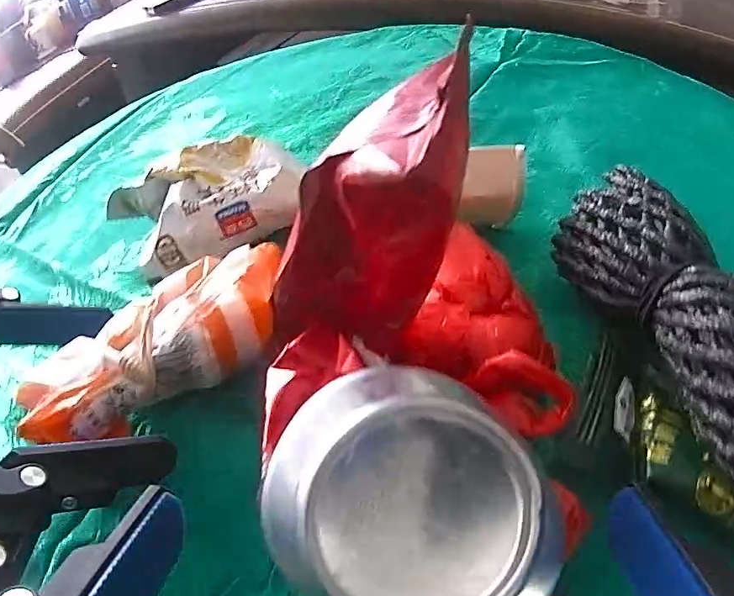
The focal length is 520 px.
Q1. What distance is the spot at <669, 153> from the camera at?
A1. 23.4cm

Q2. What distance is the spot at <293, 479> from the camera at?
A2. 9.5cm

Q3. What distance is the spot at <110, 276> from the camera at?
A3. 23.3cm

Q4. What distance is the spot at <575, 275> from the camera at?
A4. 16.7cm

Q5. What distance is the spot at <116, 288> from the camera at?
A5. 22.4cm

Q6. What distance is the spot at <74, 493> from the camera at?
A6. 11.9cm

